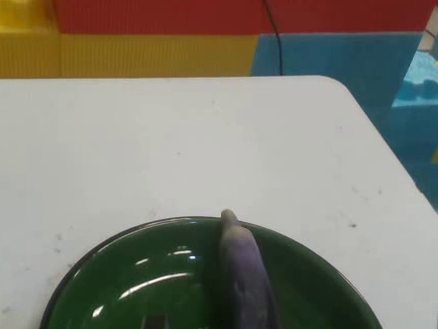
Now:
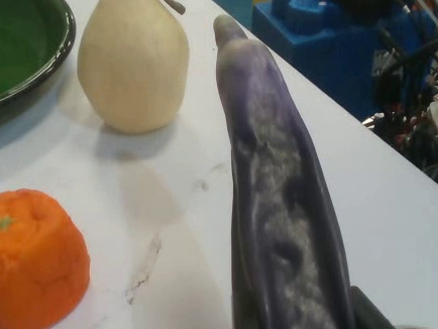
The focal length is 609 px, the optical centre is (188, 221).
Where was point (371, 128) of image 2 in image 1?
out of view
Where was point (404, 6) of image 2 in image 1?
out of view
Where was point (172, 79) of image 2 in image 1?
out of view
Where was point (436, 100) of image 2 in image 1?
out of view
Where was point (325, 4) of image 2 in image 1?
out of view
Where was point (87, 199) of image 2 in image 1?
out of view
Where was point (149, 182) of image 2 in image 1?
out of view
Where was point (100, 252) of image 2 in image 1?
out of view
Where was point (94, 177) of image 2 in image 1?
out of view
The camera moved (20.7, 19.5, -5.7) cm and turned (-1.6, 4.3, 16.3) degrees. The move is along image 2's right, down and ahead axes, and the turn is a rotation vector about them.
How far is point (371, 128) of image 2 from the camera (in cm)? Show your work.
Match in image 1: out of view, so can't triangulate
Depth ≈ 84.0 cm
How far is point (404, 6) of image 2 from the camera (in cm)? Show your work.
Match in image 1: out of view, so can't triangulate
Depth ≈ 98.5 cm
